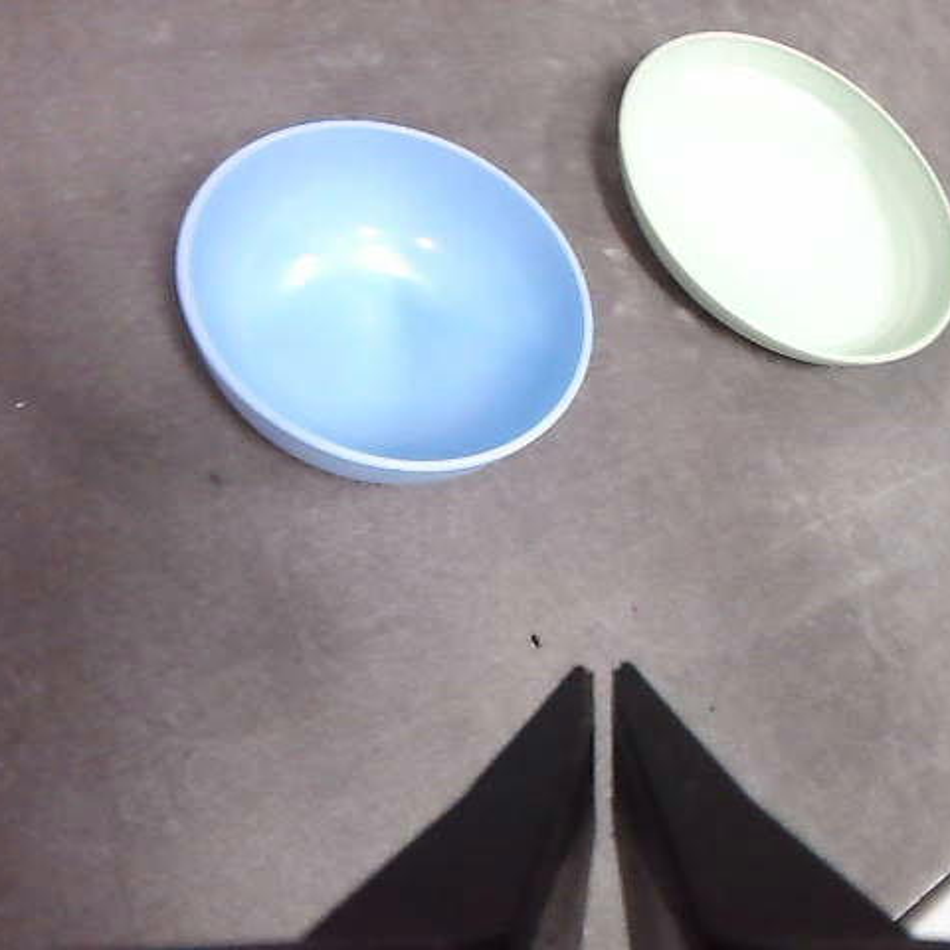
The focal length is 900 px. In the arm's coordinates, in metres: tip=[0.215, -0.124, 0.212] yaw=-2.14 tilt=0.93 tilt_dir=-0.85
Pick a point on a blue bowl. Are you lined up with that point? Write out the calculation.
Blue bowl: pixel (384, 301)
Going straight down, the gripper lands at: (395, 865)
Gap right in the picture: about -0.030 m
Gap up in the picture: about 0.197 m
Picture right, in the arm's axes = (cos(yaw), sin(yaw)) = (cos(-2.14), sin(-2.14)) = (-0.539, -0.842)
Picture up, in the arm's axes = (-sin(yaw), cos(yaw)) = (0.842, -0.539)
Move = gap right * picture right + gap up * picture up = -0.030 * (-0.539, -0.842) + 0.197 * (0.842, -0.539) = (0.182, -0.081) m
Goal = tip + move = (0.215, -0.124) + (0.182, -0.081) = (0.397, -0.205) m
Length of the move = sqrt(0.182^2 + (-0.081)^2) = 0.199 m
Lined up (within 0.02 m)? 0.199 >= 0.02, so no
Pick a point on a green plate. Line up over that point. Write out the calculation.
Green plate: pixel (784, 198)
Going straight down, the gripper lands at: (395, 865)
Gap right in the picture: about 0.168 m
Gap up in the picture: about 0.332 m
Picture right, in the arm's axes = (cos(yaw), sin(yaw)) = (cos(-2.14), sin(-2.14)) = (-0.539, -0.842)
Picture up, in the arm's axes = (-sin(yaw), cos(yaw)) = (0.842, -0.539)
Move = gap right * picture right + gap up * picture up = 0.168 * (-0.539, -0.842) + 0.332 * (0.842, -0.539) = (0.189, -0.320) m
Goal = tip + move = (0.215, -0.124) + (0.189, -0.320) = (0.404, -0.444) m
Length of the move = sqrt(0.189^2 + (-0.320)^2) = 0.372 m
Lined up before moving (within 0.02 m)? 0.372 >= 0.02, so no
